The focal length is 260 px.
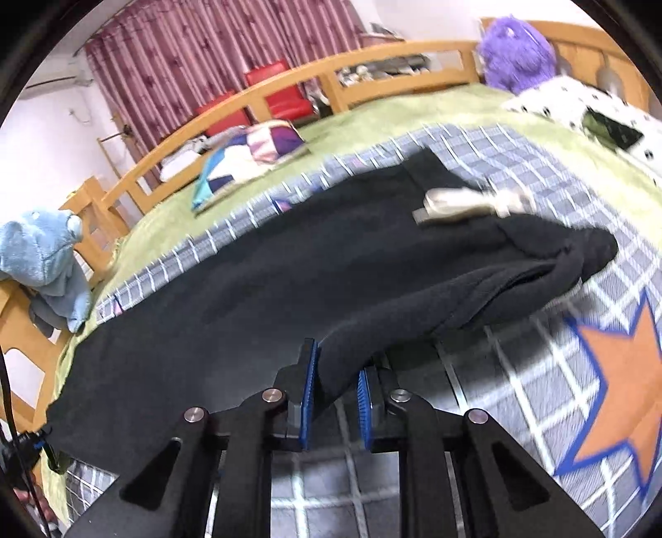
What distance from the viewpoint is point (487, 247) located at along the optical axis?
0.188m

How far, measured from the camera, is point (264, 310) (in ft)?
0.776

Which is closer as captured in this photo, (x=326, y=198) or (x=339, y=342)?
(x=339, y=342)

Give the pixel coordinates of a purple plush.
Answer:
[517, 54]

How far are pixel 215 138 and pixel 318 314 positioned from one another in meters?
1.867

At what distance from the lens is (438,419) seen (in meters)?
0.067

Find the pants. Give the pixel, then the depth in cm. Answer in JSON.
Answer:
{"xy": [290, 282], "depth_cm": 24.9}

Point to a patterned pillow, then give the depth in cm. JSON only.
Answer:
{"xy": [253, 153], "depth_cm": 60.1}

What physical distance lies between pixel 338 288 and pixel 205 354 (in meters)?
0.149

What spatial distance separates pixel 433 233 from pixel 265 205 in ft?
0.915

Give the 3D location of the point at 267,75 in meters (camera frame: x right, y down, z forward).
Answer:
(-0.530, -1.598, 1.443)

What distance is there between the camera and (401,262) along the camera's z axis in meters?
0.207

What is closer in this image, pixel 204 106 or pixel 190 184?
pixel 190 184

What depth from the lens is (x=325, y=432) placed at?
0.151 metres

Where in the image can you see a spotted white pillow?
(571, 99)

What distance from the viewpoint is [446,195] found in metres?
0.222

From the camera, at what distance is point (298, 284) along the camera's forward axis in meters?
0.242

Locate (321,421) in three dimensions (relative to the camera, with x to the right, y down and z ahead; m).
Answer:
(-0.010, 0.093, 0.154)

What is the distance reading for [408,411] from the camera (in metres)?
0.069

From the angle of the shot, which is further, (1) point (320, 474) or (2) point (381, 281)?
(2) point (381, 281)

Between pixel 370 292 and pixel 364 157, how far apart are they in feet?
1.152

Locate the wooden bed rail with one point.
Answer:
[372, 62]

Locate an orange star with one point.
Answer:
(621, 393)
